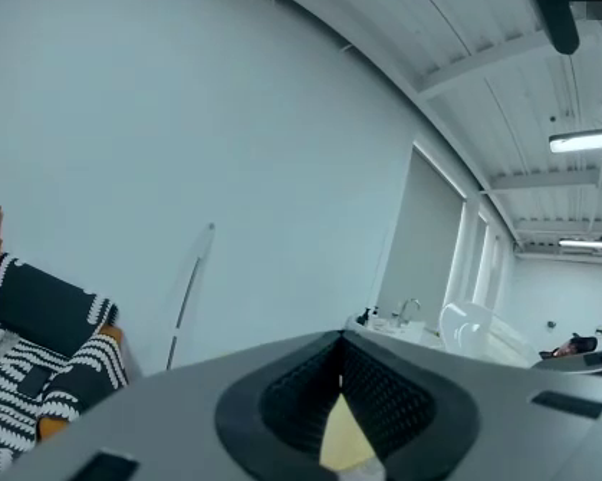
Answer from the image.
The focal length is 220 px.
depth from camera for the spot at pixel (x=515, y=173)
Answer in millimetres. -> Around 1929 mm
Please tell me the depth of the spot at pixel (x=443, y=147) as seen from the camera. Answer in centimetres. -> Around 190.7 cm
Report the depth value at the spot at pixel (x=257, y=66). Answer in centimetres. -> Around 106.3 cm
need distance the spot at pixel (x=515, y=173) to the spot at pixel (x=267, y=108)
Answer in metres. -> Around 3.100 m
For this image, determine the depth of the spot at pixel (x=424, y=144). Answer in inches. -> Around 70.0 in
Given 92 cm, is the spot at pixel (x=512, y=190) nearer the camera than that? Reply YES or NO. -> NO
